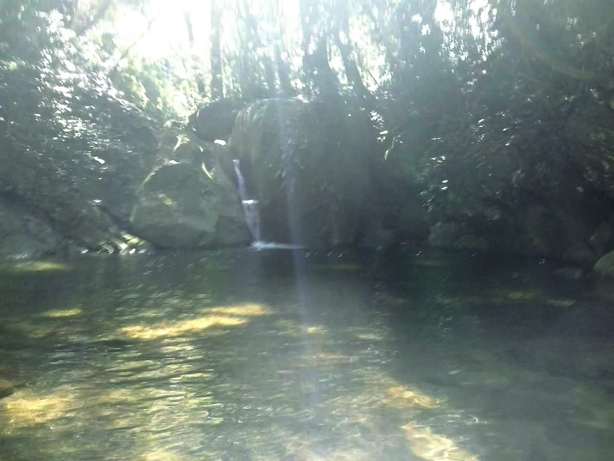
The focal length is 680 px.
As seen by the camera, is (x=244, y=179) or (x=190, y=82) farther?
(x=190, y=82)

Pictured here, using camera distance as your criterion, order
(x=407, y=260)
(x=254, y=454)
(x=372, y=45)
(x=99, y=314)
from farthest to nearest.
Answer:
(x=372, y=45), (x=407, y=260), (x=99, y=314), (x=254, y=454)

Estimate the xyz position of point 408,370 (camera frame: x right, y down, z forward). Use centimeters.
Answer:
(82, 112, 546)

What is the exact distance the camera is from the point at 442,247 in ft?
51.3

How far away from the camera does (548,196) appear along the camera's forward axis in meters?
12.8

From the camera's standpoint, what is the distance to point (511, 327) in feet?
22.9

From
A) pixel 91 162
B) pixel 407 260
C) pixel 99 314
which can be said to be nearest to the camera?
pixel 99 314

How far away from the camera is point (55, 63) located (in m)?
20.0

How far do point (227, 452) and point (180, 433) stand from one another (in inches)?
16.3

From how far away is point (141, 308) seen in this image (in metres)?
8.47

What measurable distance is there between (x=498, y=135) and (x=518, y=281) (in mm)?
3229

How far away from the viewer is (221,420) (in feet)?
14.3

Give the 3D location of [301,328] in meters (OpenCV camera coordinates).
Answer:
(-0.06, 1.03, 7.10)

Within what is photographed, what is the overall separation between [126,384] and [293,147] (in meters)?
12.8

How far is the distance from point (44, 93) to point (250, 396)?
1699 cm

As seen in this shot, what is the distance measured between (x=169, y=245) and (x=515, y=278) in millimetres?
9408

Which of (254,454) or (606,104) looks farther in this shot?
(606,104)

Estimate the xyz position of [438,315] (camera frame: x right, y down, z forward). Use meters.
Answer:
(1.50, 0.96, 7.70)

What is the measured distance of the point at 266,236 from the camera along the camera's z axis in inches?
706

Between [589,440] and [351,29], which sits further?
[351,29]

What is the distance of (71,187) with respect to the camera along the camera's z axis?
18391mm

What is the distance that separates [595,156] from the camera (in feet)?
35.0

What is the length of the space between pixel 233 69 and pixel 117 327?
15.6 m
